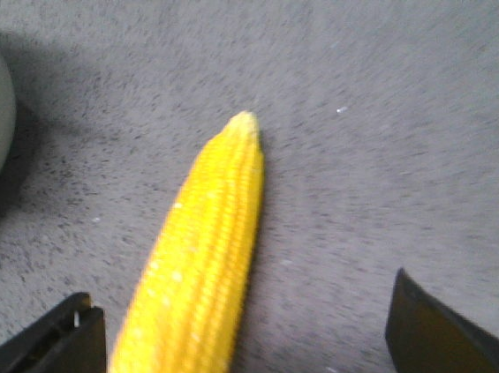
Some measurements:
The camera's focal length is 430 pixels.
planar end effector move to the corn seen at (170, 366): left 3.0 centimeters, down 5.7 centimeters
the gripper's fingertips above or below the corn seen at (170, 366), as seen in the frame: above
